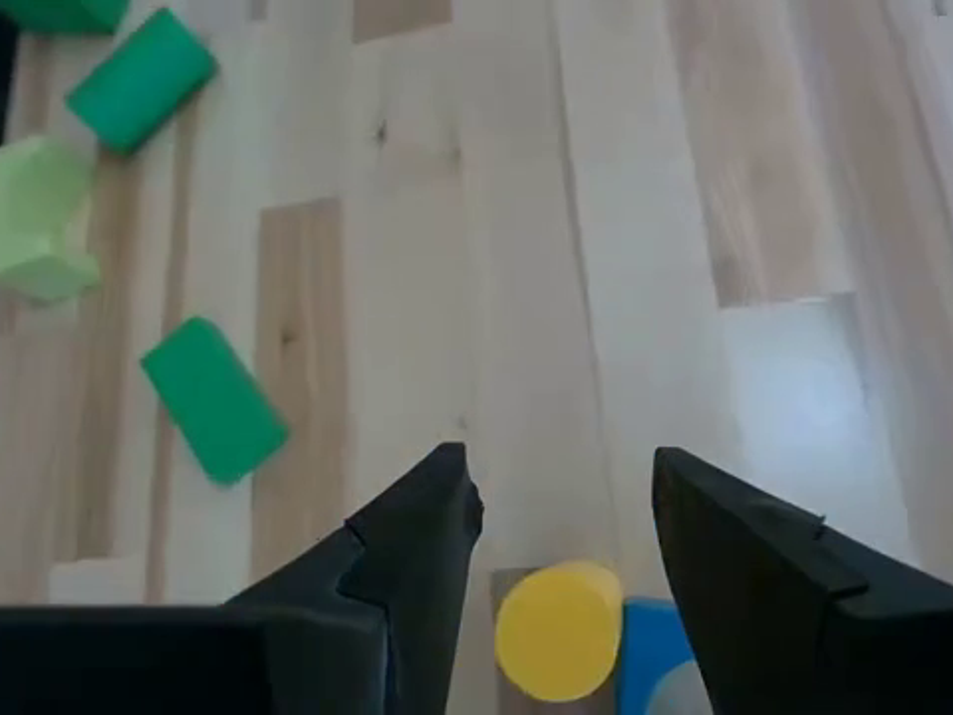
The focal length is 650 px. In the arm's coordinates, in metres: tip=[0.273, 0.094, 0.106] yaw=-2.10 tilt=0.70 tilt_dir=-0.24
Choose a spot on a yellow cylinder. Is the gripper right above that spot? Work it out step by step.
Yellow cylinder: at (558, 630)
Going straight down, the gripper lands at: (615, 519)
Gap right in the picture ≈ -0.010 m
Gap up in the picture ≈ -0.029 m
Picture right, in the arm's axes = (cos(yaw), sin(yaw)) = (cos(-2.10), sin(-2.10)) = (-0.505, -0.863)
Picture up, in the arm's axes = (-sin(yaw), cos(yaw)) = (0.863, -0.505)
Move = gap right × picture right + gap up × picture up = -0.010 × (-0.505, -0.863) + (-0.029) × (0.863, -0.505) = (-0.020, 0.023) m
Goal = tip + move = (0.273, 0.094) + (-0.020, 0.023) = (0.253, 0.117) m
Length of the move = √((-0.020)² + 0.023²) = 0.030 m
Lined up (within 0.02 m)? 0.030 ≥ 0.02, so no
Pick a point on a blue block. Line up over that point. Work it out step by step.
Blue block: at (654, 646)
Going straight down, the gripper lands at: (615, 519)
Gap right in the picture ≈ 0.011 m
Gap up in the picture ≈ -0.035 m
Picture right, in the arm's axes = (cos(yaw), sin(yaw)) = (cos(-2.10), sin(-2.10)) = (-0.505, -0.863)
Picture up, in the arm's axes = (-sin(yaw), cos(yaw)) = (0.863, -0.505)
Move = gap right × picture right + gap up × picture up = 0.011 × (-0.505, -0.863) + (-0.035) × (0.863, -0.505) = (-0.036, 0.008) m
Goal = tip + move = (0.273, 0.094) + (-0.036, 0.008) = (0.237, 0.102) m
Length of the move = √((-0.036)² + 0.008²) = 0.037 m
Lined up to begin with (within 0.02 m)? 0.037 ≥ 0.02, so no
